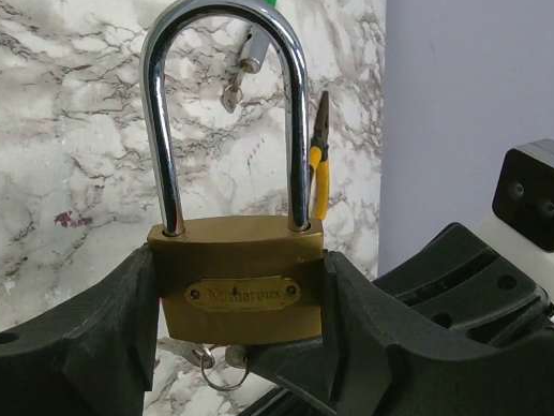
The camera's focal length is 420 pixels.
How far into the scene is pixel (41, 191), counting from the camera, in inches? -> The camera is separated from pixel (41, 191) by 9.3 inches.
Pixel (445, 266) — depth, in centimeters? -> Measured from the camera, pixel (445, 266) is 19.8 centimeters away.
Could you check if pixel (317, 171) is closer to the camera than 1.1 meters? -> Yes
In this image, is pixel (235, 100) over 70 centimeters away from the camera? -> No
